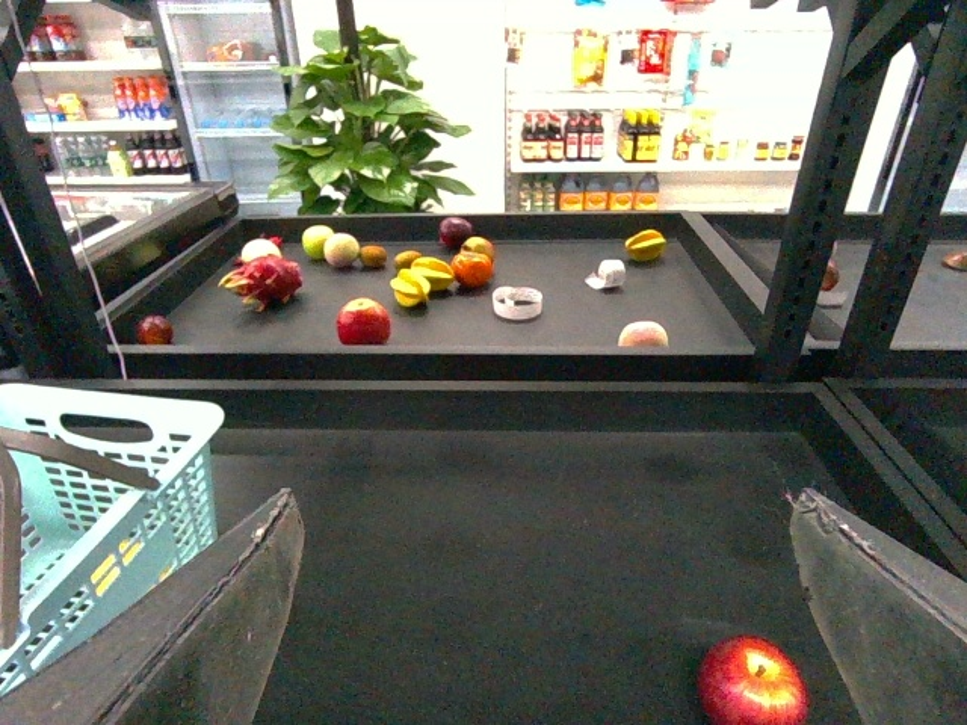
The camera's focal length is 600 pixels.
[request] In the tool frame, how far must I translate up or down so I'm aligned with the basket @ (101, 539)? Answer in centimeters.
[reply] 25.4 cm down
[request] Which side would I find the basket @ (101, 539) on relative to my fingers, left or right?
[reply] left
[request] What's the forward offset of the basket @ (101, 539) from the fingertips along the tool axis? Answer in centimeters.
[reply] roughly 23.5 cm
